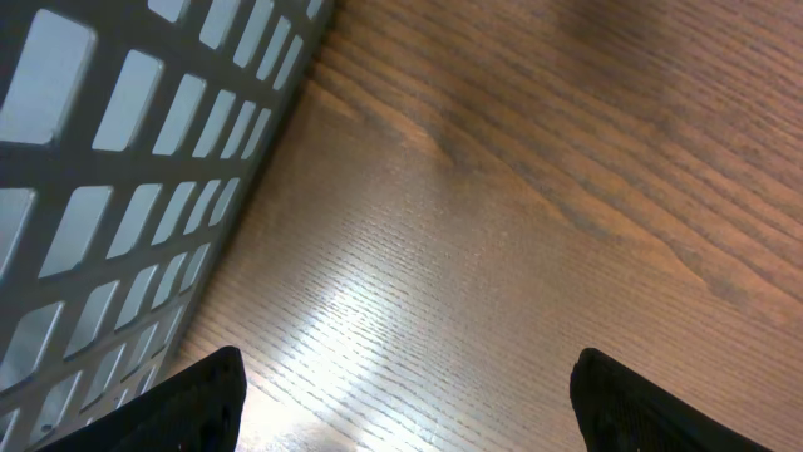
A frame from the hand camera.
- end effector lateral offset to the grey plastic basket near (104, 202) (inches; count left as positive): 3.2
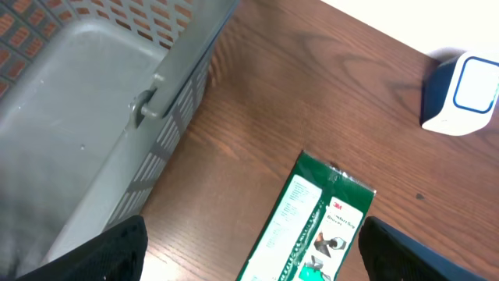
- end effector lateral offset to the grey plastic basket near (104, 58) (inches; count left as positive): 8.8
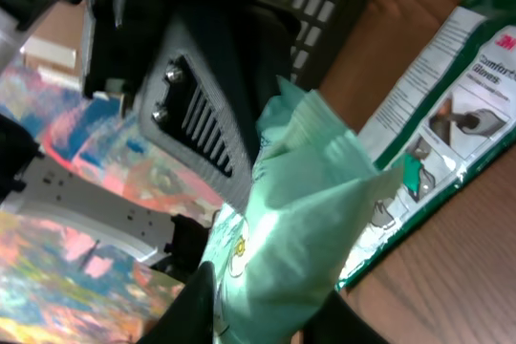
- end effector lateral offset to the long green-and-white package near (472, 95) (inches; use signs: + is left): -6.6
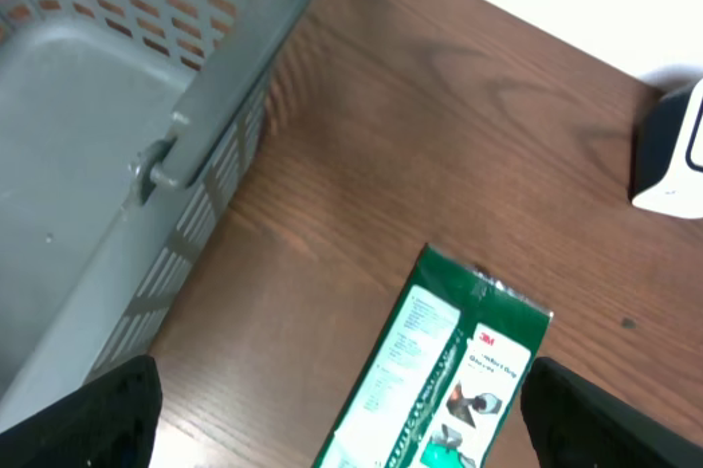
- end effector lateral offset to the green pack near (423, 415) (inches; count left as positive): -3.0
